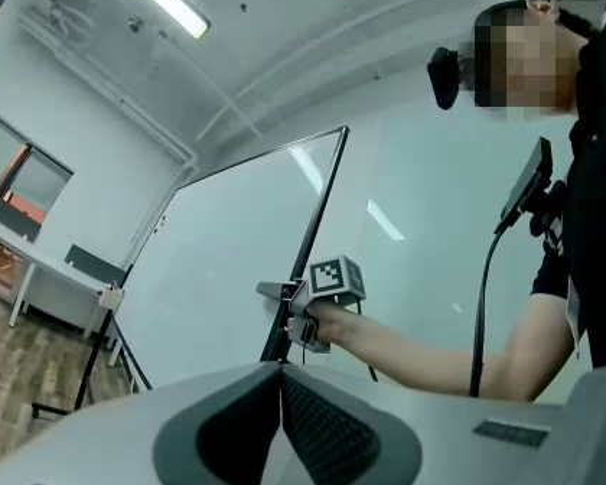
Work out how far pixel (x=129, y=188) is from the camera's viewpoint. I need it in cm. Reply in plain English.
Looks like 225 centimetres.
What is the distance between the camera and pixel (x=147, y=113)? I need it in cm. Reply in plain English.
Somewhere near 214 centimetres.
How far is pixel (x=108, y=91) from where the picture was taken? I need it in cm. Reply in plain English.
It's 178 centimetres away.
